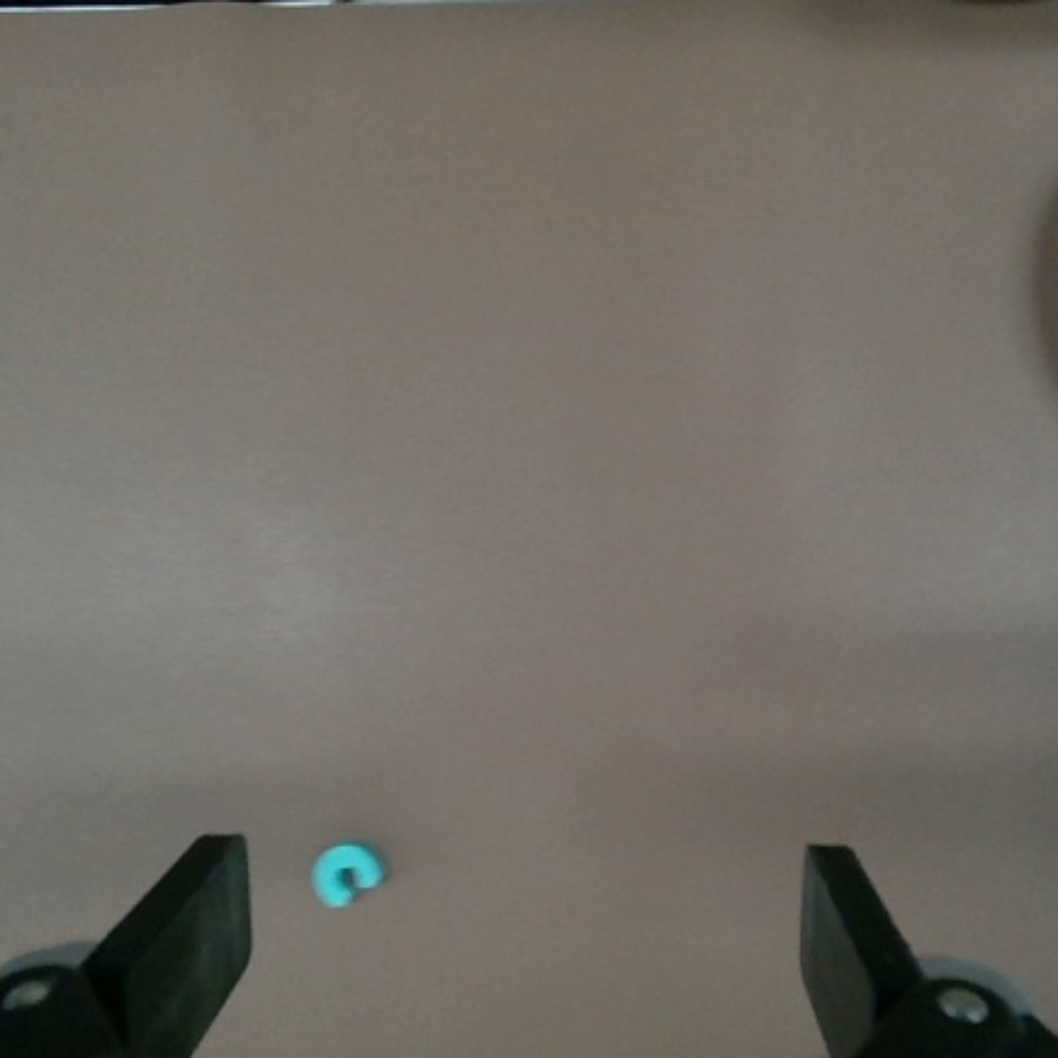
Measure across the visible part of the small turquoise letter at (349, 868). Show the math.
Real span ≈ 2.8 cm
Edges: (317, 889), (376, 852)
Span in pixels = √((376 - 317)² + (889 - 852)²) = 70 px
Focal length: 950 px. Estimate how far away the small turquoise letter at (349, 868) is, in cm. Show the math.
Depth = focal length × real span / span in pixels = 950 × 2.8 / 70 = 38.0 cm
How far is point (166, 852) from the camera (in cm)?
39.1
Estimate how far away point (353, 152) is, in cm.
41.2
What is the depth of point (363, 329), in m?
0.41
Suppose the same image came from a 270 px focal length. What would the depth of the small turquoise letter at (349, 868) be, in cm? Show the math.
Depth = focal length × real span / span in pixels = 270 × 2.8 / 70 = 10.8 cm
